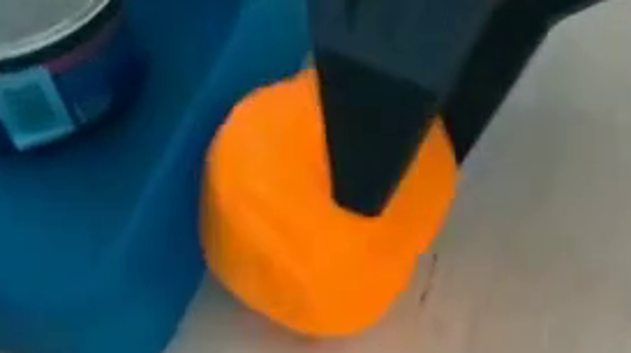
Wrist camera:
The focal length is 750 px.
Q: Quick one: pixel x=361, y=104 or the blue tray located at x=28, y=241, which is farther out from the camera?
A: blue tray located at x=28, y=241
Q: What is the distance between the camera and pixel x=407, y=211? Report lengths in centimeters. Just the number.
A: 20
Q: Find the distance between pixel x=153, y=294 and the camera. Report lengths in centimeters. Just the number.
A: 21
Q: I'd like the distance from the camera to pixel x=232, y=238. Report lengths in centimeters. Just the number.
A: 19
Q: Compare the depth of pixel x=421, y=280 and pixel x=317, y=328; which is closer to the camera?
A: pixel x=317, y=328
